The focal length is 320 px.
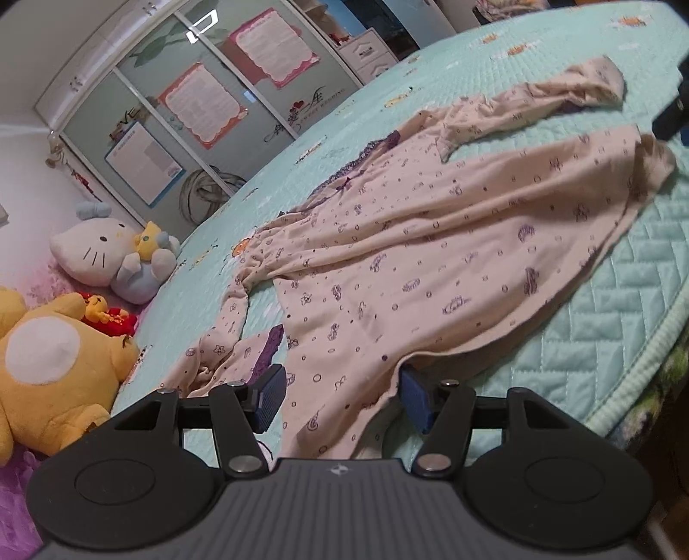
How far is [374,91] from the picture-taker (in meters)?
1.10

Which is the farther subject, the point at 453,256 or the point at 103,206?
the point at 103,206

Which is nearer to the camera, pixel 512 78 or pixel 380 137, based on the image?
pixel 512 78

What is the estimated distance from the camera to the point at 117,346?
0.67 metres

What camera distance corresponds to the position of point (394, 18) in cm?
265.0

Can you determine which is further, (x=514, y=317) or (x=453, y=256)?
(x=453, y=256)

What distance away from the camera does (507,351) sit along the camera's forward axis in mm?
150

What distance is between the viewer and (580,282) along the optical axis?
14.1 cm

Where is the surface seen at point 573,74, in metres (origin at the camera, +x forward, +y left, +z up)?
(0.216, -0.257, 0.238)

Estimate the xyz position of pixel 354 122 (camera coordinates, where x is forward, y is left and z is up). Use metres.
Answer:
(0.846, -0.043, 0.494)

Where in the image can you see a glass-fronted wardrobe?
(181, 112)

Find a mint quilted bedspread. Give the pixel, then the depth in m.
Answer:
[603, 336], 0.116 m

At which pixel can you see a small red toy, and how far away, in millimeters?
[108, 315], 887 millimeters

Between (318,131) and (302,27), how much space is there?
1.58 metres

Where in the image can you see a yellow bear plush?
(48, 371)

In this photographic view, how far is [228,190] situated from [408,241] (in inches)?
95.07

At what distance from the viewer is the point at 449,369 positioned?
0.500 ft

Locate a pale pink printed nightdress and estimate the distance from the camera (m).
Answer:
[431,259], 0.219 m

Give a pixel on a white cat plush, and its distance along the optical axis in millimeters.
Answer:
[112,254], 1065 millimeters

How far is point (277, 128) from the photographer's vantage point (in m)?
2.23

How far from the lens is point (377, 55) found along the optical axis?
209.8 centimetres

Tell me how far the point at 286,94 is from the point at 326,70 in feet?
1.23

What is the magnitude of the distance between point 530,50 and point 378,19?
11.229 feet
